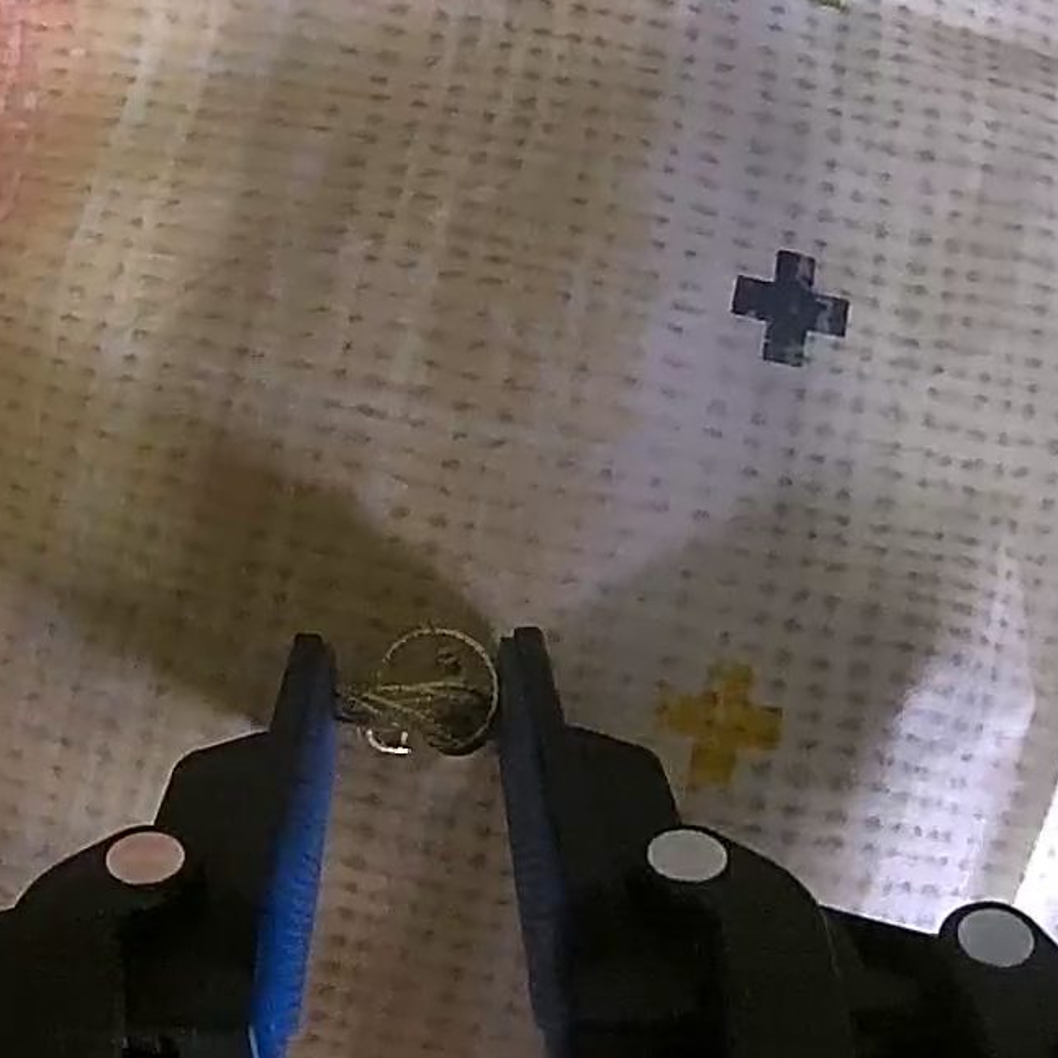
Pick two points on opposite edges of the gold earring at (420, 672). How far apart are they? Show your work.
True size ~ 1.6 cm
Opposite edges: (420, 626), (420, 752)
Size in the image = 752 - 626 = 126 px
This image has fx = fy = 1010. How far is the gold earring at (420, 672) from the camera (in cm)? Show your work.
Distance from the camera = focal length * true size / size in the image = 1010 * 1.6 / 126 = 12.8 cm
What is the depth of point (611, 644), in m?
0.122
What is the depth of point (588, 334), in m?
0.132
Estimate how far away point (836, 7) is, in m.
0.135
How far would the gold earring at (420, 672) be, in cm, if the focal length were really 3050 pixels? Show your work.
Distance from the camera = focal length * true size / size in the image = 3050 * 1.6 / 126 = 38.7 cm
